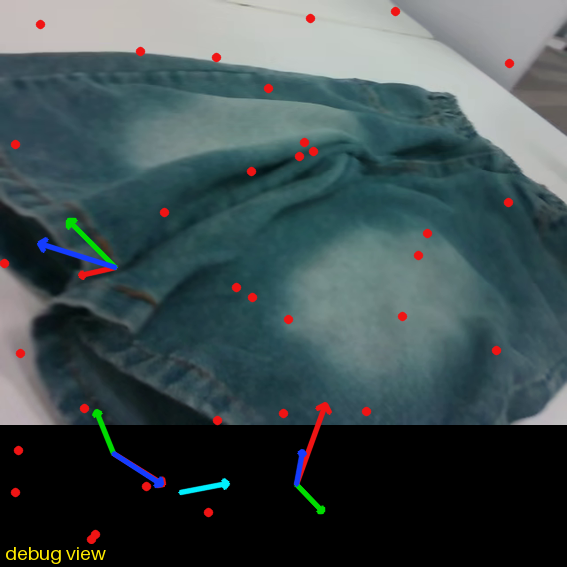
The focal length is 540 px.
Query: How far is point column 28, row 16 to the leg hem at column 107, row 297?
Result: 25.9 centimetres
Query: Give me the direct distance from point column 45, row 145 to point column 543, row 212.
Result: Roughly 41.1 centimetres in a straight line.
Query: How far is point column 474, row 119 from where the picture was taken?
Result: Point column 474, row 119 sits about 68.0 centimetres away.
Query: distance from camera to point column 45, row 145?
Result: The camera is 28.3 centimetres from point column 45, row 145.
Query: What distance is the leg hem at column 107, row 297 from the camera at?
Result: That's 21.4 centimetres.
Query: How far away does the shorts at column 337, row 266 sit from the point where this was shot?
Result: Around 31.3 centimetres.
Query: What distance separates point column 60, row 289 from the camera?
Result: Roughly 22.5 centimetres.
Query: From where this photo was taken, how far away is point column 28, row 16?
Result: Looks like 37.8 centimetres.
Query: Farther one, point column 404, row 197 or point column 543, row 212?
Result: Farther: point column 543, row 212
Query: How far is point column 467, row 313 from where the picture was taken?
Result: Looks like 33.6 centimetres.
